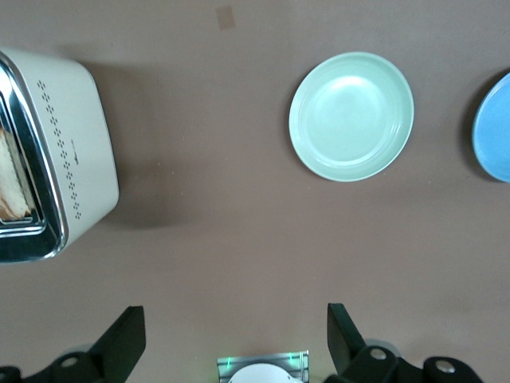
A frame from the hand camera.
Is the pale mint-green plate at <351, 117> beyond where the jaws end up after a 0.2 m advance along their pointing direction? yes
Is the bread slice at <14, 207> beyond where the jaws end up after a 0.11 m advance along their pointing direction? yes
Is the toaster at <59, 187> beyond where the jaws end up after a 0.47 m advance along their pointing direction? no
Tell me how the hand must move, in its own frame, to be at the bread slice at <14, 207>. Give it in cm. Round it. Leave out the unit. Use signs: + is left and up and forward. 26, 3, 18
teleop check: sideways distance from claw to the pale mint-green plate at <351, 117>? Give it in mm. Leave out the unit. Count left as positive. -164
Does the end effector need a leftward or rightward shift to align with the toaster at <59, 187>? left
